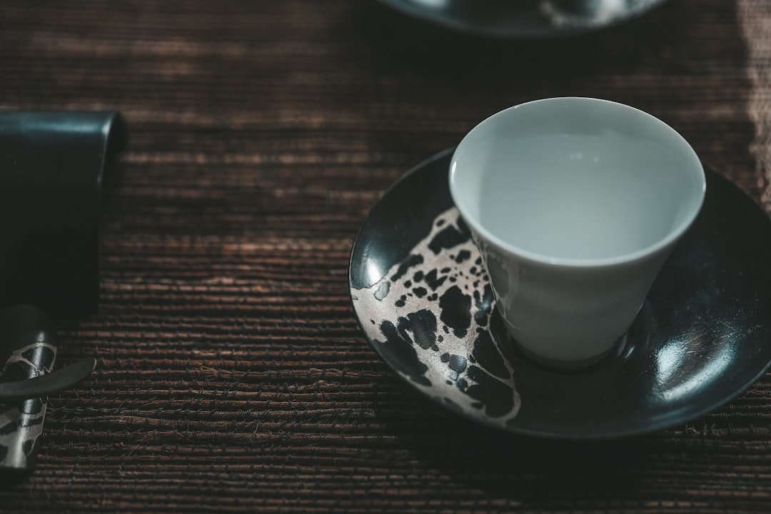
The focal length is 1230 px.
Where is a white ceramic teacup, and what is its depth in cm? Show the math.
Position in the image: (575, 218)
Edges: (558, 364), (586, 98)
Apparent size = √((586 − 558)² + (364 − 98)²) = 267 px
Actual size ≈ 7.5 cm
Distance = focal length × actual size ÷ apparent size = 1230 × 7.5 ÷ 267 = 34.6 cm
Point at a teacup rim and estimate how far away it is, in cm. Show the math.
Position in the image: (574, 260)
Edges: (451, 195), (703, 198)
Apparent size = √((703 − 451)² + (198 − 195)²) = 252 px
Actual size ≈ 6.3 cm
Distance = focal length × actual size ÷ apparent size = 1230 × 6.3 ÷ 252 = 30.8 cm
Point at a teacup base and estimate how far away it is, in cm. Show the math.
Position in the image: (565, 363)
Edges: (517, 349), (617, 352)
Apparent size = √((617 − 517)² + (352 − 349)²) = 100 px
Actual size ≈ 2.7 cm
Distance = focal length × actual size ÷ apparent size = 1230 × 2.7 ÷ 100 = 33.2 cm
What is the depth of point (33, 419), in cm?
35.1
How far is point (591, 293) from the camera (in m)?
0.31
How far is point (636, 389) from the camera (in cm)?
32.8
